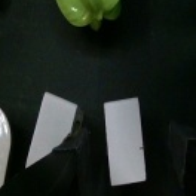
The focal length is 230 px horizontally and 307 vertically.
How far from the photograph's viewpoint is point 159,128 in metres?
0.162

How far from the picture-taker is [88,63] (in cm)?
17.0

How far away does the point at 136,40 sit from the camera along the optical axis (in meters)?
0.170

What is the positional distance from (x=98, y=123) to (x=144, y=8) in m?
0.073

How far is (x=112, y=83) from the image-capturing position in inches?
6.59

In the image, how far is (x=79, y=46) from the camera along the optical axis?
0.171 metres

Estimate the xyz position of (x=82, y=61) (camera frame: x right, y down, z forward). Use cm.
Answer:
(-1.1, -1.9, 17.0)

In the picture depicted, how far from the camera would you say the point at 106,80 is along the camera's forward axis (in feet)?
0.551

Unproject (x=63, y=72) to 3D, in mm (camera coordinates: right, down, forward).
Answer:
(-24, -14, 169)

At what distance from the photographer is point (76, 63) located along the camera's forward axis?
170mm

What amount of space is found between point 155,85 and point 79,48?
58 millimetres

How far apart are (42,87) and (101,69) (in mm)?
43

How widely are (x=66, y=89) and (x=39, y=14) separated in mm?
47

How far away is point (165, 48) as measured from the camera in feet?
0.550

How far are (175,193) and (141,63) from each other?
73 mm

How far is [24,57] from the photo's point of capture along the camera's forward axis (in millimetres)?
172

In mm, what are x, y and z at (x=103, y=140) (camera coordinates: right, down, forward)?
(4, 22, 163)

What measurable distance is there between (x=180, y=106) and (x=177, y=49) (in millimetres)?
31
